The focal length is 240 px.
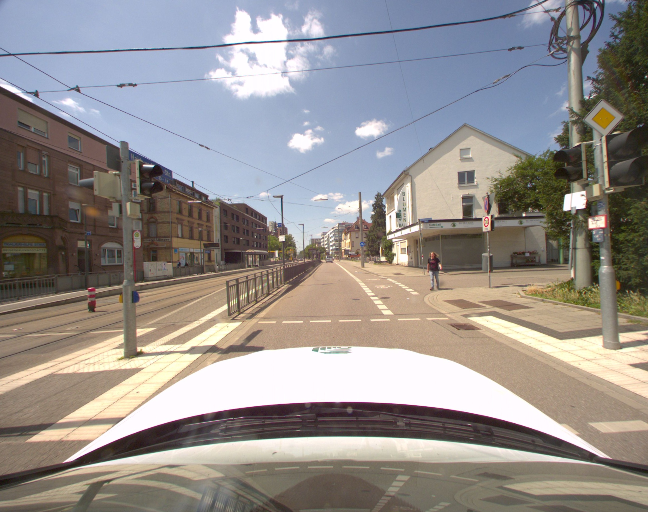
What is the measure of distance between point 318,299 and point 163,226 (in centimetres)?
3714

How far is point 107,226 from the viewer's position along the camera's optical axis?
25.6 m

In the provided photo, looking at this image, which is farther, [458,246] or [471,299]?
[458,246]

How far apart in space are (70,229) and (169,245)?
1412cm

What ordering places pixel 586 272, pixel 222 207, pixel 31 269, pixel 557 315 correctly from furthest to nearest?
pixel 222 207 > pixel 31 269 > pixel 586 272 > pixel 557 315

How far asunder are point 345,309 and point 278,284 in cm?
497

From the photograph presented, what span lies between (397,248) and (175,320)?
27913 millimetres

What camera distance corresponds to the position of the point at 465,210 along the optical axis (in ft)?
89.4

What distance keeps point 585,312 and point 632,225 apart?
200 centimetres

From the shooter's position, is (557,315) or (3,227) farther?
(3,227)

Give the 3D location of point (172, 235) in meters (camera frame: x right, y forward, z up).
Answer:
(-23.32, 36.15, 2.82)

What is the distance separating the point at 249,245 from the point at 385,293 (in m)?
66.6

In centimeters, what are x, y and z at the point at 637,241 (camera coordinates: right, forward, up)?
(666, 523, 27)

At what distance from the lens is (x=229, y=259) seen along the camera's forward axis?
65466 mm

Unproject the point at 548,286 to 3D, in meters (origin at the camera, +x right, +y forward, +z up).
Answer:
(6.92, 7.61, -1.00)

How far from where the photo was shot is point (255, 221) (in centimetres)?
7759

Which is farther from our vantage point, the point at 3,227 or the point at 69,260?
the point at 69,260

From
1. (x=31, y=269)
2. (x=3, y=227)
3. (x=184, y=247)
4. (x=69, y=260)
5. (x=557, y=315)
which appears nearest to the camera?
(x=557, y=315)

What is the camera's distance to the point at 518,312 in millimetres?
5661

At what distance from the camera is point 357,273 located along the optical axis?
21.8 m

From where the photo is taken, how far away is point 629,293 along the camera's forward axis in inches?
212

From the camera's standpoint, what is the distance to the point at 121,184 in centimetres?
383

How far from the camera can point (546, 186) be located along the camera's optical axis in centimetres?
715
